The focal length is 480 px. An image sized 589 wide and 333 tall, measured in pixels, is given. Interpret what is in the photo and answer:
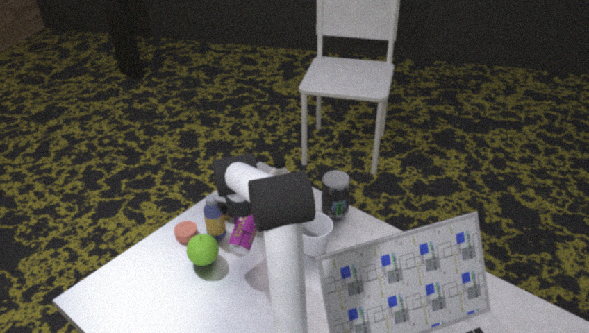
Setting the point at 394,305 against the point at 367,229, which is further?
the point at 367,229

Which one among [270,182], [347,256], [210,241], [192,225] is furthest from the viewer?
[192,225]

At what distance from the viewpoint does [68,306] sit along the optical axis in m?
1.074

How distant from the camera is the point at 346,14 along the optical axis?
250.0 centimetres

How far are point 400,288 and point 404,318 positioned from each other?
6.2 cm

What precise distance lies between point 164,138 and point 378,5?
4.686 feet

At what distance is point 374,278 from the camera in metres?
0.943

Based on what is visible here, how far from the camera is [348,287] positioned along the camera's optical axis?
0.929 metres

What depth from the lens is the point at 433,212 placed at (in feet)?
7.567

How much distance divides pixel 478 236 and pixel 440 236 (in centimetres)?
9.2

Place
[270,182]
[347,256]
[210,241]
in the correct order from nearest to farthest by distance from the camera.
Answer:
1. [270,182]
2. [347,256]
3. [210,241]

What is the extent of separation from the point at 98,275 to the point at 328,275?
579 millimetres

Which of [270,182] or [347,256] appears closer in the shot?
[270,182]

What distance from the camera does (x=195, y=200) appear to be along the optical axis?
2.409m

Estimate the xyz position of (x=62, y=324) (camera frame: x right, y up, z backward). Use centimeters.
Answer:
(-87.9, -59.8, -182.8)

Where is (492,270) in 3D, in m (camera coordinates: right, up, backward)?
(0.826, -0.432, -2.011)

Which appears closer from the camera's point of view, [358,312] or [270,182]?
[270,182]

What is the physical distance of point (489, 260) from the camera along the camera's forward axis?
6.742ft

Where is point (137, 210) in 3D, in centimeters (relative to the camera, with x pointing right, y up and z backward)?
(-76.2, -21.5, -235.2)

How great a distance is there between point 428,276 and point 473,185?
1626mm

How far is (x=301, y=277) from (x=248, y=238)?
430 mm

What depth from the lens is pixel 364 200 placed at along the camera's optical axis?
7.823 ft

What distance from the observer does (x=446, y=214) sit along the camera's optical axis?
90.28 inches
